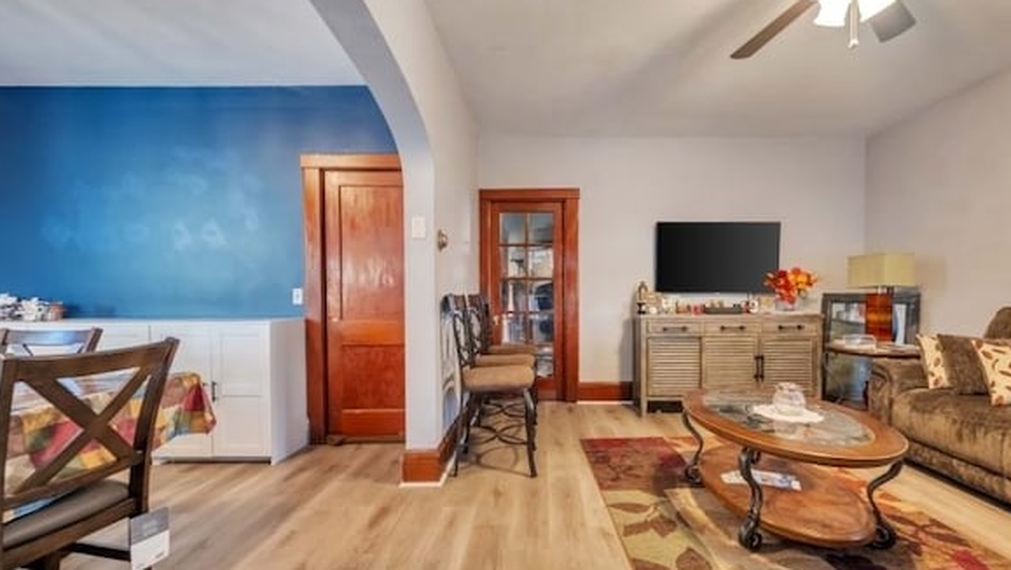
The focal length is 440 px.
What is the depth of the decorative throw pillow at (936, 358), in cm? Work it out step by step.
Edge pixels: (926, 334), (940, 389)
Real span ≈ 35.1 cm
Span in the image = √((940 - 926)² + (389 - 334)²) = 57 px
Distance = focal length × real span / span in the image = 440 × 35.1 / 57 = 270.9 cm
